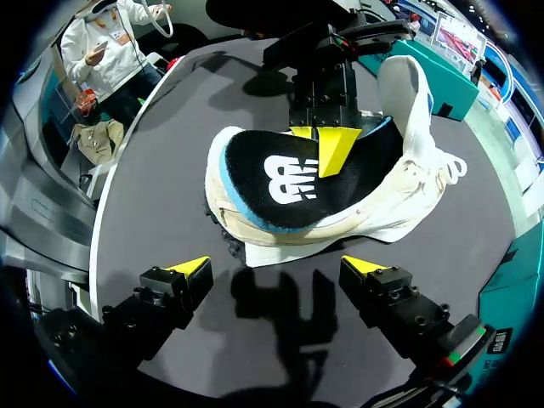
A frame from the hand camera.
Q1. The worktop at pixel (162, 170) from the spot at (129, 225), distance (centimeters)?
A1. 10.0 cm

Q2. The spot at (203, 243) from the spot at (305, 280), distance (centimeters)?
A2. 11.5 cm

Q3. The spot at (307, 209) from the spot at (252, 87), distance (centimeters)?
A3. 31.6 cm

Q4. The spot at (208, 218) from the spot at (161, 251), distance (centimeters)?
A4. 7.7 cm

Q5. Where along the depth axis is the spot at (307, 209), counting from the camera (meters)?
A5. 0.107 m

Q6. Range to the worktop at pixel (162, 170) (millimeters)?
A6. 235 mm

